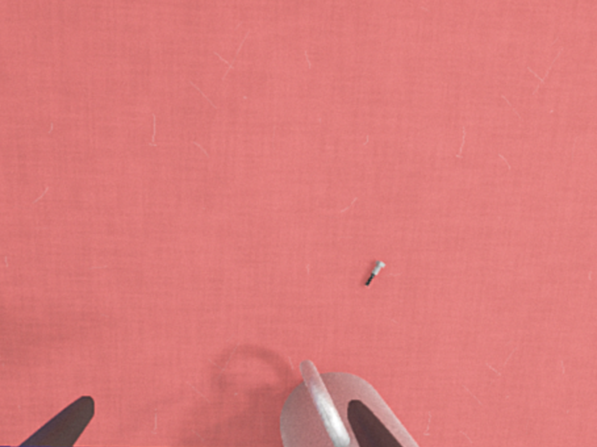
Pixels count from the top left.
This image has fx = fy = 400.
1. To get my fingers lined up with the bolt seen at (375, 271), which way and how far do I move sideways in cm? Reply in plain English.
From here, 10.3cm to the right.
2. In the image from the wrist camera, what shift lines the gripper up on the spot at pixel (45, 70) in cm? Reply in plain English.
12.5cm to the left and 16.3cm up to line up with the spot at pixel (45, 70).
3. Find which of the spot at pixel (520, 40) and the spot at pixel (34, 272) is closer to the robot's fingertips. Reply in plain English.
Should be the spot at pixel (34, 272).
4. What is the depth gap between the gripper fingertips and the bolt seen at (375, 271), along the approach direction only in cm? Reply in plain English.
Around 15.4cm to go.
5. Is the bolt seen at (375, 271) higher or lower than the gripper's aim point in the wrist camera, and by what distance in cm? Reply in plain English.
Roughly 2.7cm up.
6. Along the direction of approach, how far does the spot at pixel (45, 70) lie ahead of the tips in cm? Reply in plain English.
Still 14.3cm.
